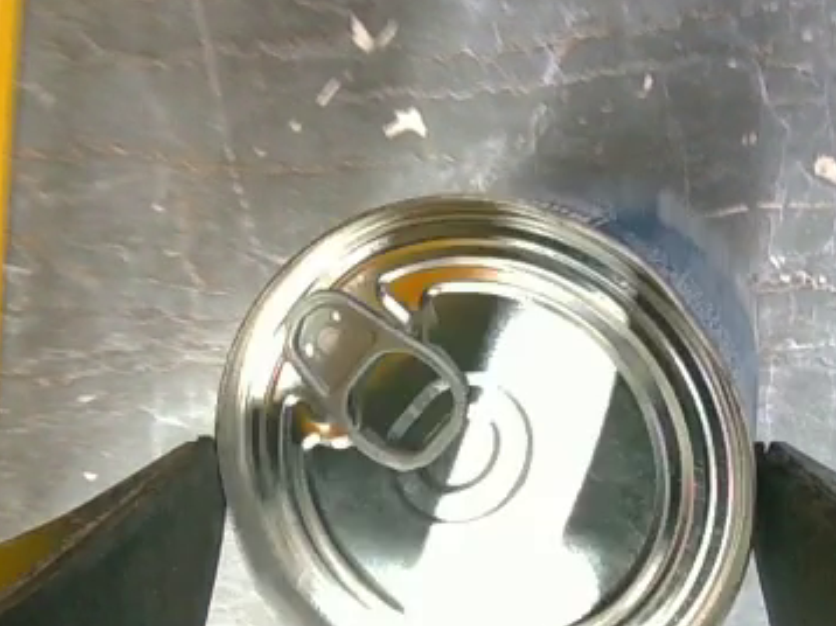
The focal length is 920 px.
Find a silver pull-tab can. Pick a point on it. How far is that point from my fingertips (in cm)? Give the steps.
Where the fingertips would meet: pixel (485, 472), depth ~ 14.9 cm
Silver pull-tab can: pixel (484, 402), depth ~ 13.8 cm
Ahead = object depth - fingertip depth = 13.8 - 14.9 = -1.1 cm
Right of the fingertips ~ 0.0 cm
Down from the fingertips ~ -1.2 cm
Distance = sqrt(ahead**2 + right**2 + down**2) = sqrt((-1.1)**2 + 0.0**2 + (-1.2)**2) = 1.6 cm
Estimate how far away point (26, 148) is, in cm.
25.8
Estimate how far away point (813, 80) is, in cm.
22.9
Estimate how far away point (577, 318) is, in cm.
13.4
